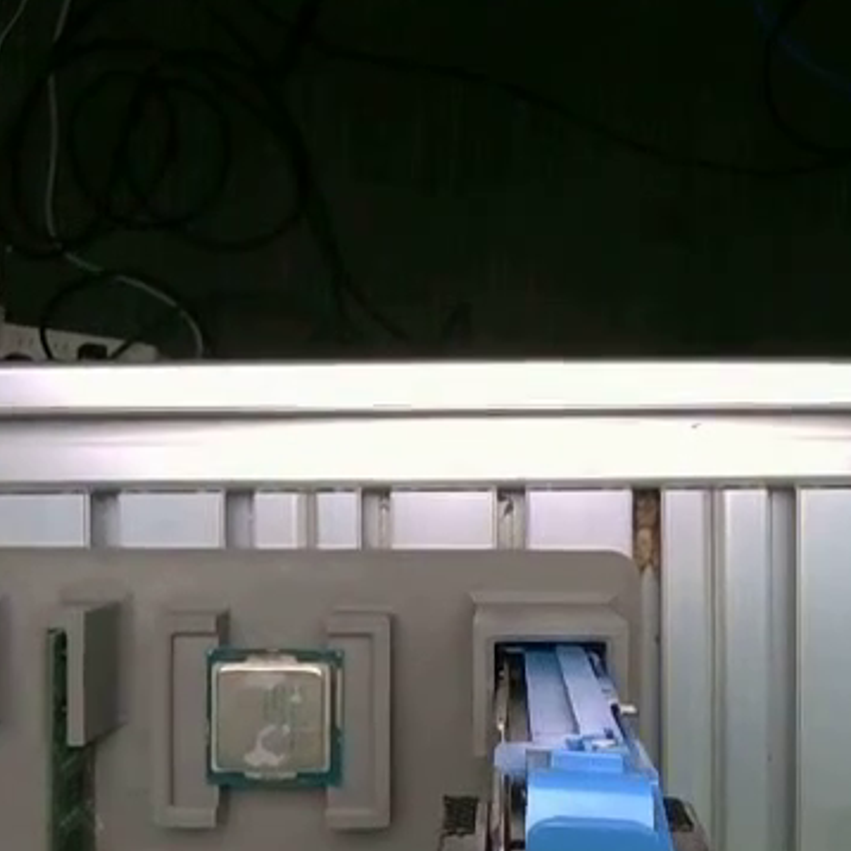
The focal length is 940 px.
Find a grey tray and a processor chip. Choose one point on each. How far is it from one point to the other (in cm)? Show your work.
Grey tray: pixel (433, 590), depth: about 26.7 cm
Processor chip: pixel (276, 723), depth: about 25.4 cm
Difference in the image plane: about 5.4 cm
Depth difference = 26.7 - 25.4 = 1.3 cm
Distance = sqrt(difference in the image plane^2 + depth difference^2) = sqrt(5.4^2 + 1.3^2) = 5.6 cm
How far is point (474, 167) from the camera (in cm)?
111.0
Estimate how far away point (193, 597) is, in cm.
26.4
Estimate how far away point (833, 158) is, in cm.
111.9
